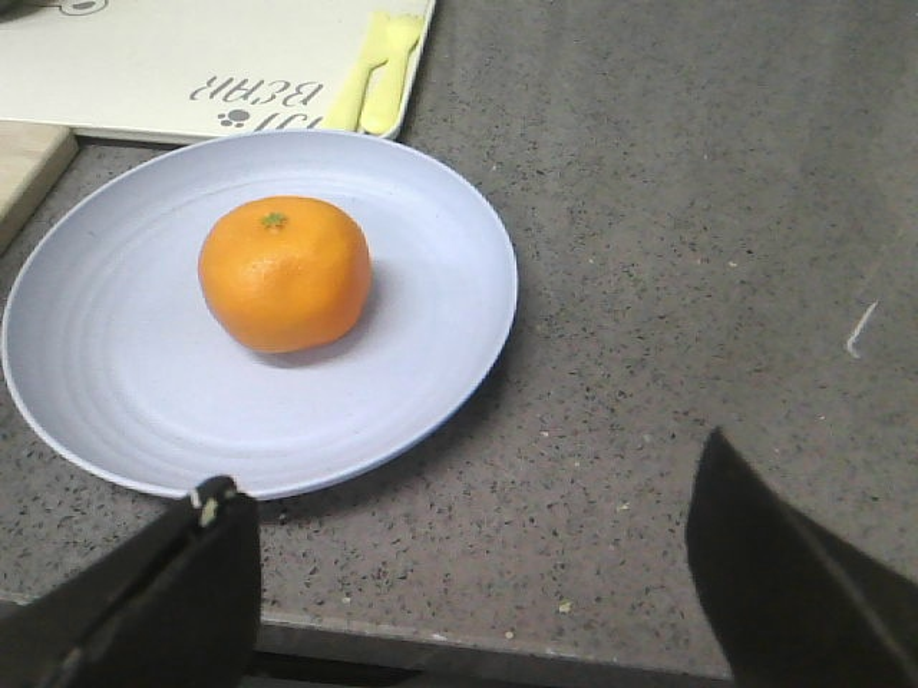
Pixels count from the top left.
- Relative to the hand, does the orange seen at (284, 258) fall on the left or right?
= left
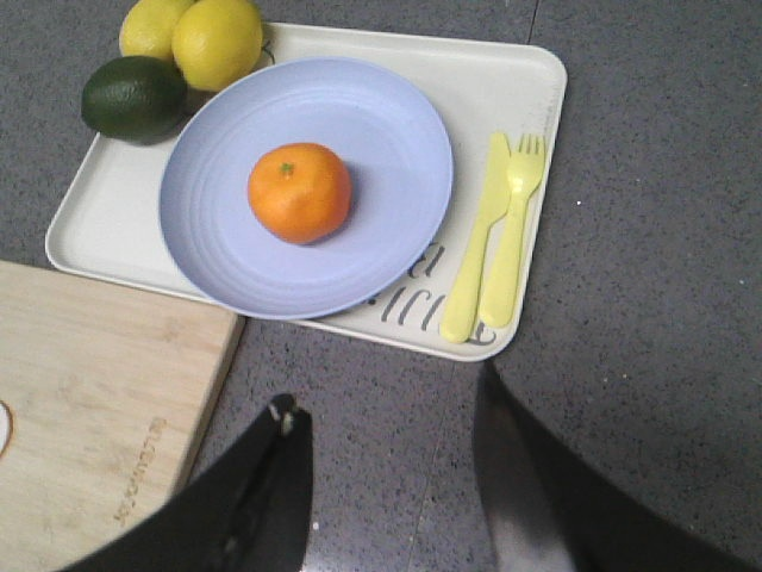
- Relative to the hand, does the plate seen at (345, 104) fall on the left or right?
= left
